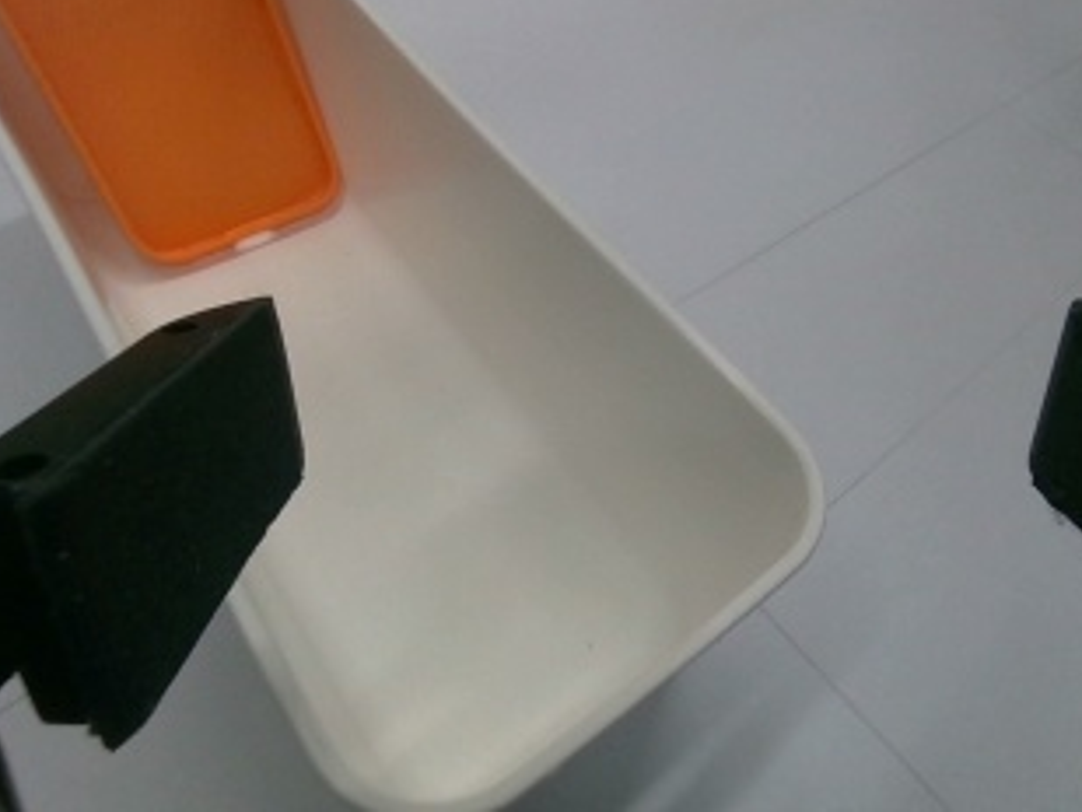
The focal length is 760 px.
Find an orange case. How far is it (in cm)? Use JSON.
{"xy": [159, 50], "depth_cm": 23.8}
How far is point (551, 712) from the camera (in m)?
0.199
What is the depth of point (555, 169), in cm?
32.2
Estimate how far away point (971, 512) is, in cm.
25.5
